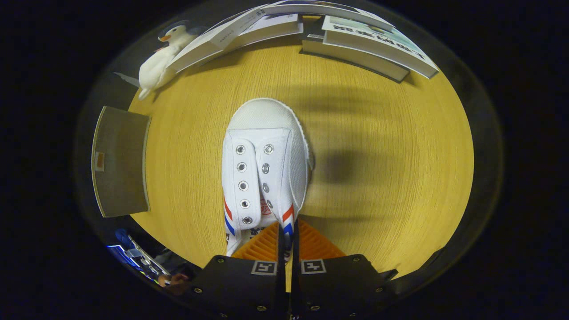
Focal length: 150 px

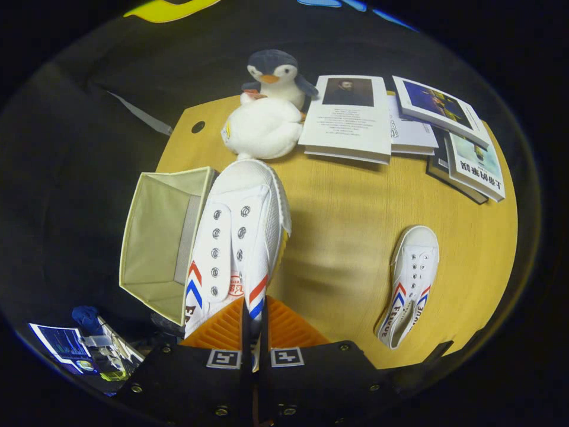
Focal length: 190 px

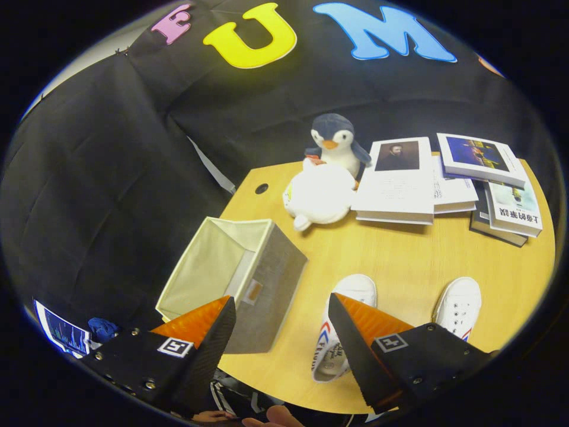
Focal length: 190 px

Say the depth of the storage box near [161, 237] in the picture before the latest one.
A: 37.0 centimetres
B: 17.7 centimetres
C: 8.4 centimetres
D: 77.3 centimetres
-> A
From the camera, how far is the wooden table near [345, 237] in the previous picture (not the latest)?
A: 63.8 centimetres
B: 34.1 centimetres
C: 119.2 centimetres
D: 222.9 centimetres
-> B
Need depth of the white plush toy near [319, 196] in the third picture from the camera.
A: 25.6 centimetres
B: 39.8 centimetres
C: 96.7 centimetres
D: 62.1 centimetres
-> B
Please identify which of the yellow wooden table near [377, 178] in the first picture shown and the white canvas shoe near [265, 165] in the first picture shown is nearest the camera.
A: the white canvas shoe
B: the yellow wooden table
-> A
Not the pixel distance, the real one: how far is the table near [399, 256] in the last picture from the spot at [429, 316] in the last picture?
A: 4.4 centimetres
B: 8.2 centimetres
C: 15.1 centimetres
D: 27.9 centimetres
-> C
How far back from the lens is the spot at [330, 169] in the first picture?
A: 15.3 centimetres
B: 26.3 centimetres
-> A
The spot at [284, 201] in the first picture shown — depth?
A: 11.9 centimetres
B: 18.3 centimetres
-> A
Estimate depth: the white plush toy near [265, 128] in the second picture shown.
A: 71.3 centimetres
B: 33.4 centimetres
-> B
